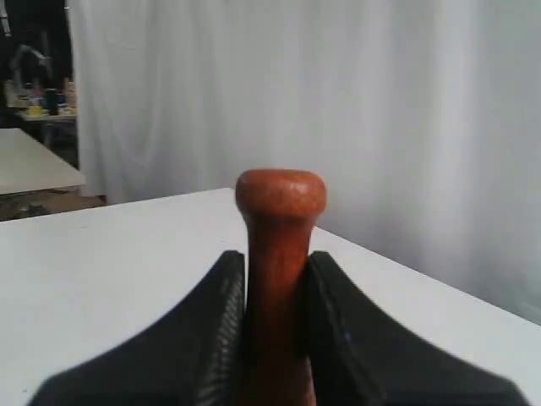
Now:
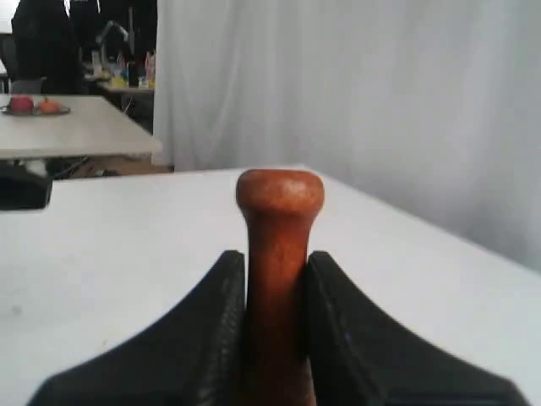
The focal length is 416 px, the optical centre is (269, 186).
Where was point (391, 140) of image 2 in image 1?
[307, 157]
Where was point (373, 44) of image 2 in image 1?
[282, 70]
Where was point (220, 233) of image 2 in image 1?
[149, 262]
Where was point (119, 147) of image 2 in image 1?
[42, 181]
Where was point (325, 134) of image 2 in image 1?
[248, 154]
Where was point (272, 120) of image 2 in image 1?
[198, 143]
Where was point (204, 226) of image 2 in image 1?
[133, 257]
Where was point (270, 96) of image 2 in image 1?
[194, 121]
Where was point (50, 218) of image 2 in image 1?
out of view
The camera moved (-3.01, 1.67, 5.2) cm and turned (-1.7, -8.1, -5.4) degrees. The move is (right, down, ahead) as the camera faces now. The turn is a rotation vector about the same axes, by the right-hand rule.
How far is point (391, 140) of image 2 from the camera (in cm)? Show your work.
Match in image 1: (307, 157)
Lens distortion: small
With the camera's turn undone = (307, 157) rotated by (1.7, 8.1, 5.4) degrees = (371, 150)
Parallax in x = 371 - 391 = -20 px
Pixels from centre = 371 - 269 = 102 px
Depth = (focal length * move right - pixels from centre * move ahead) / parallax = (416 * (-3.01) - 102 * 5.2) / (-20) = (-1252.16 - 530.4) / (-20) = -1782.56 / (-20) = 89.1 cm
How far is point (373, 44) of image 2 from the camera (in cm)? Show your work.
Match in image 1: (282, 70)
Lens distortion: small
With the camera's turn undone = (282, 70) rotated by (1.7, 8.1, 5.4) degrees = (354, 59)
Parallax in x = 354 - 373 = -19 px
Pixels from centre = 354 - 269 = 85 px
Depth = (focal length * move right - pixels from centre * move ahead) / parallax = (416 * (-3.01) - 85 * 5.2) / (-19) = (-1252.16 - 442) / (-19) = -1694.16 / (-19) = 89.2 cm
